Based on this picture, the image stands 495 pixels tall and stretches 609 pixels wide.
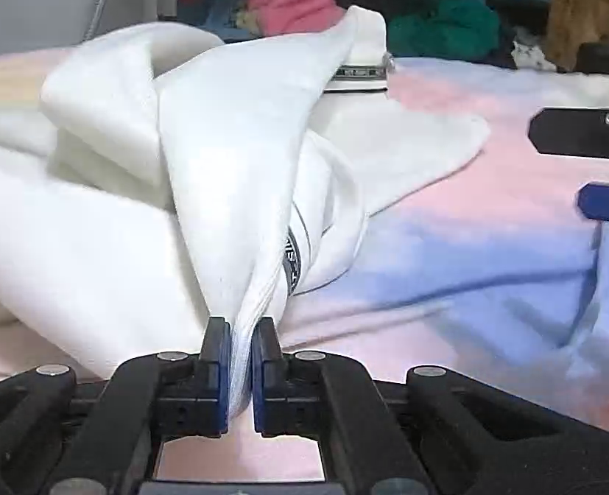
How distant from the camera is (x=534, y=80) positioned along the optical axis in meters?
0.74

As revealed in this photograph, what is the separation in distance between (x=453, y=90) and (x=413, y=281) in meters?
0.38

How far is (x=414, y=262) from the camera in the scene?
1.225 feet

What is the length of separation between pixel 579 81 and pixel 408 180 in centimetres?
53.6

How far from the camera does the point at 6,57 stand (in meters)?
0.56

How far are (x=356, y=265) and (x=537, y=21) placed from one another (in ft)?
5.99

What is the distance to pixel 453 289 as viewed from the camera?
13.91 inches

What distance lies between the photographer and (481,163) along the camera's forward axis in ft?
1.67

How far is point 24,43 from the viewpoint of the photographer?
1575mm

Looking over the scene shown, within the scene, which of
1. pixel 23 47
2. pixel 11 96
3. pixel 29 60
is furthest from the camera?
pixel 23 47

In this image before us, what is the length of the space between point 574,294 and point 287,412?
1.088ft

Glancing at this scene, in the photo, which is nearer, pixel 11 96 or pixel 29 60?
pixel 11 96

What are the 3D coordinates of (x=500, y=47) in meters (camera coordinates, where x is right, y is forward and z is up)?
(0.519, 1.302, 0.503)

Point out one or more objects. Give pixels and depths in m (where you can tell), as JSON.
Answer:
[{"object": "pink-and-blue bedsheet", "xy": [494, 278], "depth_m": 0.365}, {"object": "white garment", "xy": [104, 197]}]

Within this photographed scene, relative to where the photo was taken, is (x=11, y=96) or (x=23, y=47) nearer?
(x=11, y=96)

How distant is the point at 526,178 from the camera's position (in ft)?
1.63

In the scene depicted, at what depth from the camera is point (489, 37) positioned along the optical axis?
1278mm

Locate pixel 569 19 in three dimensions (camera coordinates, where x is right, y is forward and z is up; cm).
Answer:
(90.4, 157.5, 72.9)
